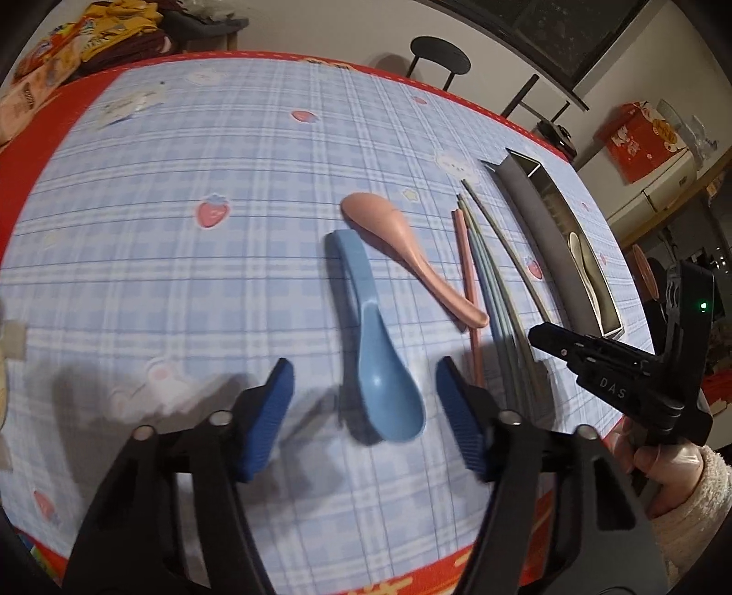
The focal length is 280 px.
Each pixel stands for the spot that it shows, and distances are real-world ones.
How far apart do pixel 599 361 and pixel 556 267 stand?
185 mm

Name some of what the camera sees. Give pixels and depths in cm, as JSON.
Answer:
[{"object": "pink spoon", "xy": [403, 247], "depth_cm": 21.0}, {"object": "counter", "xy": [183, 275], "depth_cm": 15.5}, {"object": "pink chopstick", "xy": [467, 270], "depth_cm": 23.5}, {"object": "blue spoon", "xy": [373, 339], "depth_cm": 16.8}]

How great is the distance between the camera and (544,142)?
0.577 m

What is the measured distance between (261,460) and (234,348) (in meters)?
0.092

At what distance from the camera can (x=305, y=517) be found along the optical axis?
0.398ft

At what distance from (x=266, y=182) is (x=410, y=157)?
0.165m

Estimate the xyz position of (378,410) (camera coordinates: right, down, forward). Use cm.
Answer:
(0.7, 6.5, 14.8)

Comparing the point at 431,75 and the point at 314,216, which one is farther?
the point at 431,75

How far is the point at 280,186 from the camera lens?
0.684ft

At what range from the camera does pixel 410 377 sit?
0.167 meters

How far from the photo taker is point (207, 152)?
0.198m

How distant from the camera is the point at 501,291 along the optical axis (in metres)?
0.247

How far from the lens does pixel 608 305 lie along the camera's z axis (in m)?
0.280

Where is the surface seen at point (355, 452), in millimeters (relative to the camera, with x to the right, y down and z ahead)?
(-6, 94, 149)

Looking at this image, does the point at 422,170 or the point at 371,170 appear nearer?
the point at 371,170

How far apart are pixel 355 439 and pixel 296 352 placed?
63 millimetres

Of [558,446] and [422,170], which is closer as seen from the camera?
[558,446]

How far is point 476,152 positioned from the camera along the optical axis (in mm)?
357
